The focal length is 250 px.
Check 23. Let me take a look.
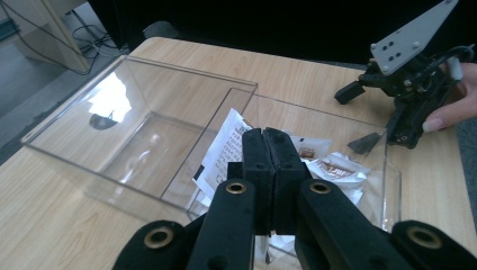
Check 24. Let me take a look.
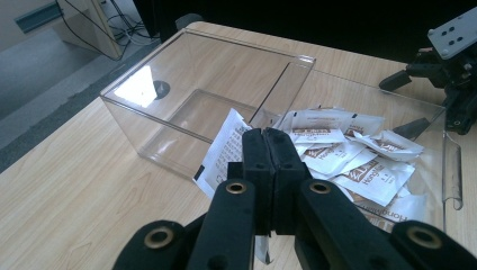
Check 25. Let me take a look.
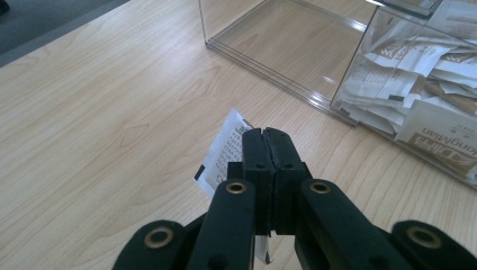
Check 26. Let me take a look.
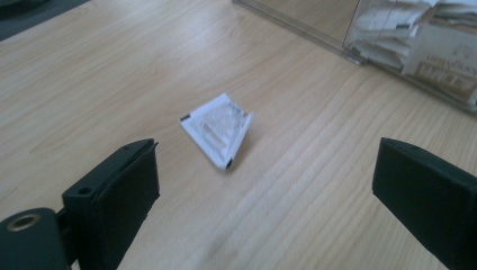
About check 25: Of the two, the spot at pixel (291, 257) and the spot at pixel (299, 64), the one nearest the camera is the spot at pixel (291, 257).
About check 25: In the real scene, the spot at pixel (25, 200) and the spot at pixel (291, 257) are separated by two hundred seven millimetres, point to point.
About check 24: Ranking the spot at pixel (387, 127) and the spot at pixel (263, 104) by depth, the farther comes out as the spot at pixel (387, 127).
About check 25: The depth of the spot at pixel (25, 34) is one thousand two hundred sixty-eight millimetres.
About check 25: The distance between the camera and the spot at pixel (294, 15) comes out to three hundred twenty millimetres.
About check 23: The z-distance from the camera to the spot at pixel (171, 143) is three hundred sixty-one millimetres.
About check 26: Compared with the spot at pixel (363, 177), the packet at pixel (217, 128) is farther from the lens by twenty-eight millimetres.
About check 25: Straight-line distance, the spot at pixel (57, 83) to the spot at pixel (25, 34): one thousand four hundred fifty millimetres.
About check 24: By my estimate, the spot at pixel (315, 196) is sixty-nine millimetres from the camera.
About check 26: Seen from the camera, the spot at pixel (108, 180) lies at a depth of sixty-five millimetres.
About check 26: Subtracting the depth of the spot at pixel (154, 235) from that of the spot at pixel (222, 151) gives thirty-one millimetres.
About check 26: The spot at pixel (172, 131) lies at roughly two hundred eleven millimetres from the camera.
